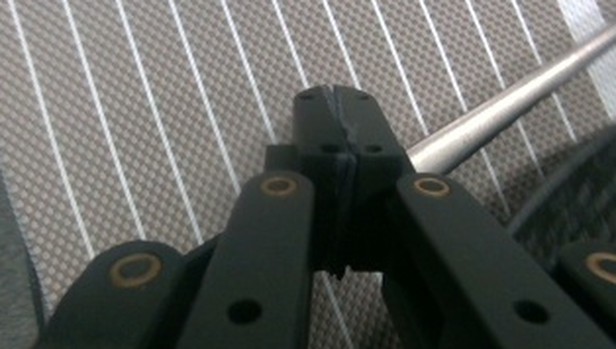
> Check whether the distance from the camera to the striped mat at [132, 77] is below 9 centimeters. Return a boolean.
false
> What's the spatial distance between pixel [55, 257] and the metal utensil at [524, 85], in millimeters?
129 millimeters
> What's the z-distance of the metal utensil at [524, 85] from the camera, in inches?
4.6 inches
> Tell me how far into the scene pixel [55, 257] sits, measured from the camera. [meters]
0.101 meters
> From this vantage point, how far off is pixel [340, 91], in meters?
0.111 meters
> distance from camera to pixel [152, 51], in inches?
4.3 inches
